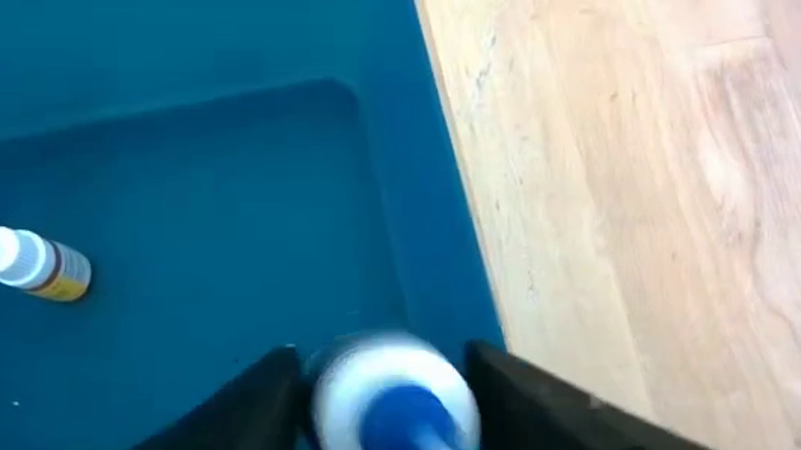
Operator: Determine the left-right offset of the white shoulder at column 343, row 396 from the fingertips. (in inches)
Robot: left: 0.4
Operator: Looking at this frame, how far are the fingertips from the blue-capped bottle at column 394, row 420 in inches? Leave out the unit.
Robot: 1.3
